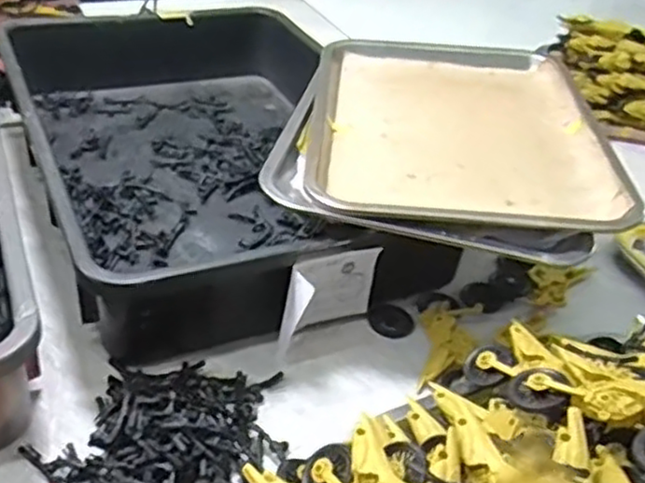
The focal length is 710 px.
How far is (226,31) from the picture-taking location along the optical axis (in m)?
0.947

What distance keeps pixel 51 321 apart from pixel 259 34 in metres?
0.539

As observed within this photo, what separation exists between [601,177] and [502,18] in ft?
3.268

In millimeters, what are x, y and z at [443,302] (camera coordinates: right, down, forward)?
(108, 55, 639)

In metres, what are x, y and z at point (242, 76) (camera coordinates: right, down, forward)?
(-0.111, -0.227, 0.985)

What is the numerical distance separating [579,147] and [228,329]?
0.351 metres

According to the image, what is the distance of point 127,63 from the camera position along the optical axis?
2.965ft

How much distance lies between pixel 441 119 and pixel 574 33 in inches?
17.97

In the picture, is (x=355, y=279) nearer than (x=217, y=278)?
No

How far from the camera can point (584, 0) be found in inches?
61.64

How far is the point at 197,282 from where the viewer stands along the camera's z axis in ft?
1.658

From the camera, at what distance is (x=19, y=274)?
0.485m

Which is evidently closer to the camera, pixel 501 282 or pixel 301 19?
pixel 501 282

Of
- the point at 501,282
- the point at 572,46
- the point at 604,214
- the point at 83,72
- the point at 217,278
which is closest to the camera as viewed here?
the point at 217,278

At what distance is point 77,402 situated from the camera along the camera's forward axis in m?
0.514

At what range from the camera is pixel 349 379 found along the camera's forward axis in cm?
56.1

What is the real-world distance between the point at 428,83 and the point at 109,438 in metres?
0.491

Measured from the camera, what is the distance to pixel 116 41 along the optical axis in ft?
2.891

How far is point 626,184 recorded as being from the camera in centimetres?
57.5

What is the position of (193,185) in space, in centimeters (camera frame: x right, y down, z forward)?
(-13.7, -6.0, 75.4)

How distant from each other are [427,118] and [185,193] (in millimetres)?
258

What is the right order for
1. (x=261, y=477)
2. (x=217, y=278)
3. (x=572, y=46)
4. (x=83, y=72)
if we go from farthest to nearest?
(x=572, y=46)
(x=83, y=72)
(x=217, y=278)
(x=261, y=477)

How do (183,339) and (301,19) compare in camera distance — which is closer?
(183,339)
